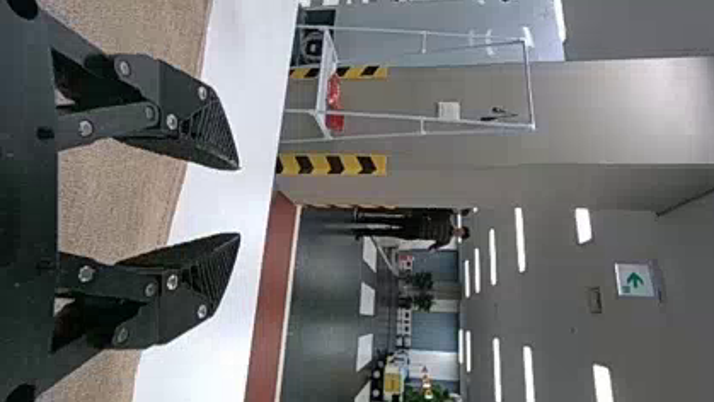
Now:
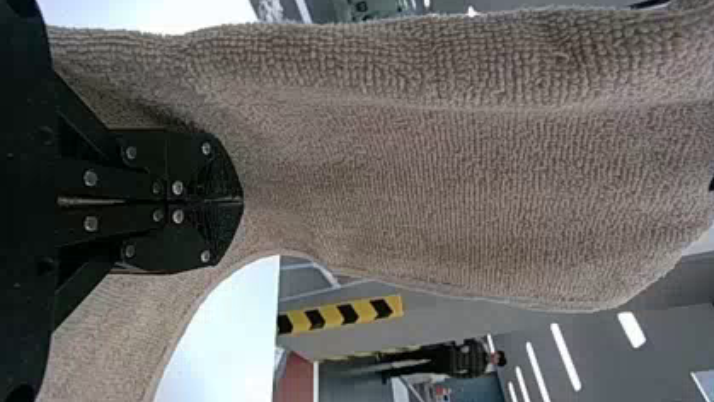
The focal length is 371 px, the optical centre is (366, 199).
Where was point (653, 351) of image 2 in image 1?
[594, 247]
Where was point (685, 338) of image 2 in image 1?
[624, 238]
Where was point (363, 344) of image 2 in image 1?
[346, 194]
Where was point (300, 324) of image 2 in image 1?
[290, 167]
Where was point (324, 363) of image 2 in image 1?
[306, 208]
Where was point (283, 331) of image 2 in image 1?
[277, 169]
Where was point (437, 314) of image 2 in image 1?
[416, 178]
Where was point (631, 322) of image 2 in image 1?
[584, 219]
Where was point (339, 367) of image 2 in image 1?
[319, 216]
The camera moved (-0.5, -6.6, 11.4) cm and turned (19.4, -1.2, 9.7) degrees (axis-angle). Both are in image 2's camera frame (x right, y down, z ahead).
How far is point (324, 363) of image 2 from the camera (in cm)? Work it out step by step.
In image 1: (306, 208)
Lens distortion: small
Without the rotation = (306, 208) rotated by (-19.4, 1.2, -9.7) degrees = (324, 349)
Disparity in y = 349 - 363 = -14 px
Pixels from centre = 349 - 199 = 150 px
Depth = (focal length * move down - pixels from centre * move ahead) / disparity = (371 * (-6.6) - 150 * 11.4) / (-14) = (-2448.6 - 1710) / (-14) = -4158.6 / (-14) = 297.0 cm
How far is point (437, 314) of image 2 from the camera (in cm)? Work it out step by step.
In image 1: (416, 178)
Lens distortion: small
Without the rotation = (416, 178) rotated by (-19.4, 1.2, -9.7) degrees = (432, 297)
Disparity in y = 297 - 314 = -17 px
Pixels from centre = 297 - 199 = 98 px
Depth = (focal length * move down - pixels from centre * move ahead) / disparity = (371 * (-6.6) - 98 * 11.4) / (-17) = (-2448.6 - 1117.2) / (-17) = -3565.8 / (-17) = 209.8 cm
